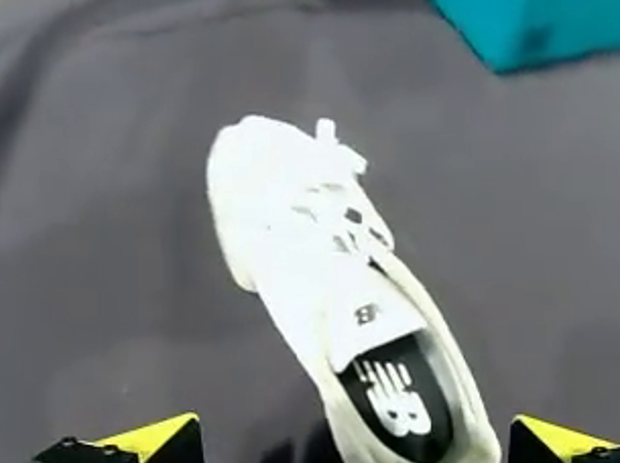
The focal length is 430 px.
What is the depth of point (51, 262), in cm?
31.1
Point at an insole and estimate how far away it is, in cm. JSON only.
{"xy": [391, 382], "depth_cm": 25.6}
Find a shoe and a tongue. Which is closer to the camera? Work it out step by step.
Shoe: at (303, 240), depth ≈ 23.0 cm
Tongue: at (373, 315), depth ≈ 20.1 cm
Compare the depths: 20.1 < 23.0
Answer: tongue
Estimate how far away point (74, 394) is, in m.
0.277
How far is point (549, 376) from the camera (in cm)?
29.7
